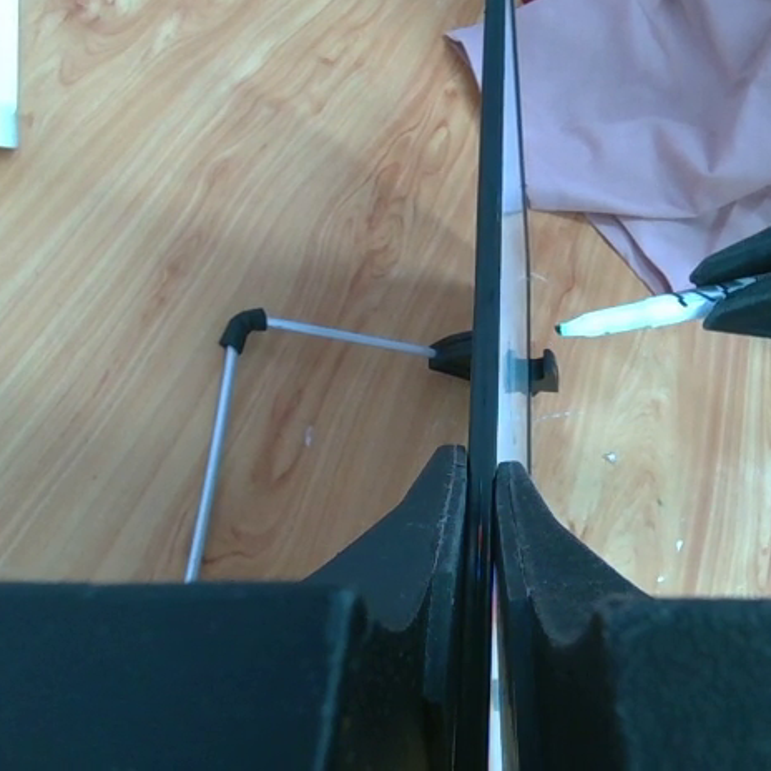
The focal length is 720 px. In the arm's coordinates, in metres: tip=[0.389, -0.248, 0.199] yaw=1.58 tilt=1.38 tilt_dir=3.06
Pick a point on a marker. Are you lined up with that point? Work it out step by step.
Marker: at (678, 306)
Where the gripper would land if it went straight down: (299, 609)
Gap right in the picture ≈ 0.076 m
Gap up in the picture ≈ 0.073 m
Picture right, in the arm's axes = (cos(yaw), sin(yaw)) = (cos(1.58), sin(1.58)) = (-0.009, 1.000)
Picture up, in the arm's axes = (-sin(yaw), cos(yaw)) = (-1.000, -0.009)
Move = gap right × picture right + gap up × picture up = 0.076 × (-0.009, 1.000) + 0.073 × (-1.000, -0.009) = (-0.074, 0.075) m
Target = tip + move = (0.389, -0.248) + (-0.074, 0.075) = (0.315, -0.173) m
Distance to move = √((-0.074)² + 0.075²) = 0.105 m
Lined up (within 0.02 m)? 0.105 ≥ 0.02, so no
